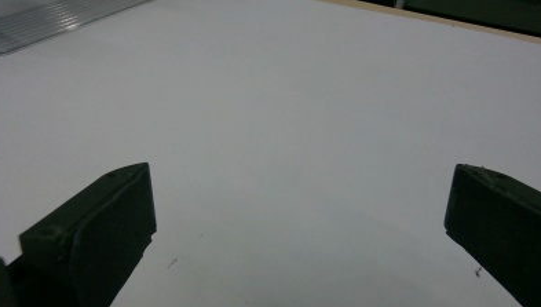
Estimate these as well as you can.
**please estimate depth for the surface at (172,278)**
0.143 m

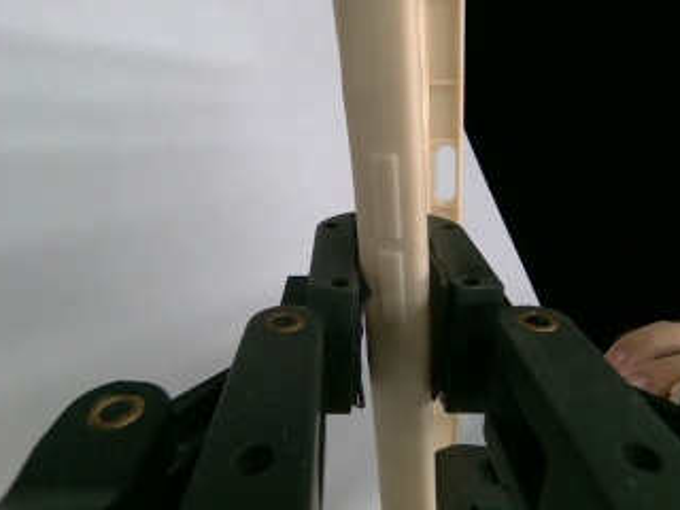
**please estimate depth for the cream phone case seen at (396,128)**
0.076 m

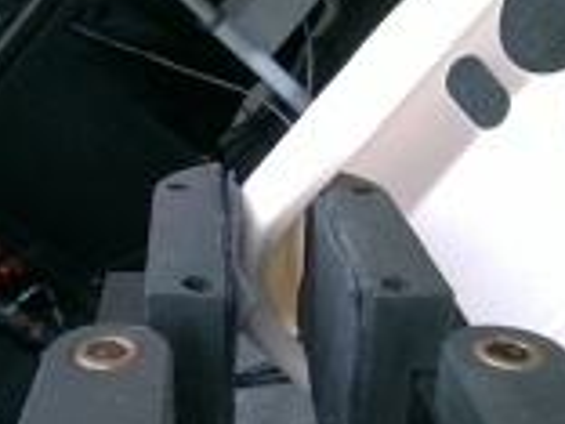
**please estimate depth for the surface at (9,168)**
1.586 m

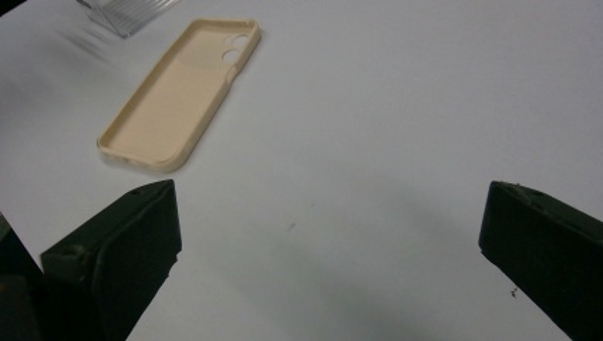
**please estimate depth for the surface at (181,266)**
0.187 m

